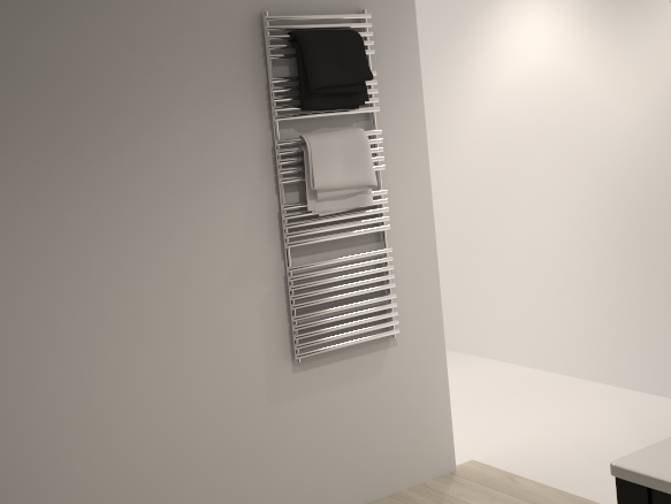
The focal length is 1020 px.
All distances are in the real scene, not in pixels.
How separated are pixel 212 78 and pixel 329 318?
993mm

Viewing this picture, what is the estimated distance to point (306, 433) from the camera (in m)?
3.88

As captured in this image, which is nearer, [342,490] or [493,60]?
[342,490]

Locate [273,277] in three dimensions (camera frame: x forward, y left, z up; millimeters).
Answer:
(3758, 225, -92)

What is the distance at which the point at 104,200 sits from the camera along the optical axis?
11.1ft

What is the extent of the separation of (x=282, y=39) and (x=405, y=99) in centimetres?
63

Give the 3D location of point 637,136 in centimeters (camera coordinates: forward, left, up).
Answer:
(484, -145, 55)

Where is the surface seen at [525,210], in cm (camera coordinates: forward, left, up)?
(556, -104, 23)

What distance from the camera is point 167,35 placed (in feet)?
11.3

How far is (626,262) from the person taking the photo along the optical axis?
5035mm

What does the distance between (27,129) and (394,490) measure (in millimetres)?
2004

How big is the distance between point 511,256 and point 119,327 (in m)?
2.85

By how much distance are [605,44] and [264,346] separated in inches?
93.6

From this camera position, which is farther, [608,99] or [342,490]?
[608,99]

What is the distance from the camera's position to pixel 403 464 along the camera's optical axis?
415 cm

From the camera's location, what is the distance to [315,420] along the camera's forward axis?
154 inches

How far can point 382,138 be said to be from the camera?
399 cm

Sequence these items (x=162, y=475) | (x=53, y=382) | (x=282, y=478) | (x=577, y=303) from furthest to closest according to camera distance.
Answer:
(x=577, y=303) → (x=282, y=478) → (x=162, y=475) → (x=53, y=382)

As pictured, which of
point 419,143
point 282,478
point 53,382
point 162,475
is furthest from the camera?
point 419,143

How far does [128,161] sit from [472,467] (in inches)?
76.8

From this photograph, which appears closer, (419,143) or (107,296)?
(107,296)

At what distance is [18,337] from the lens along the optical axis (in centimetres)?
326

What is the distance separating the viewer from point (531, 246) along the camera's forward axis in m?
5.57
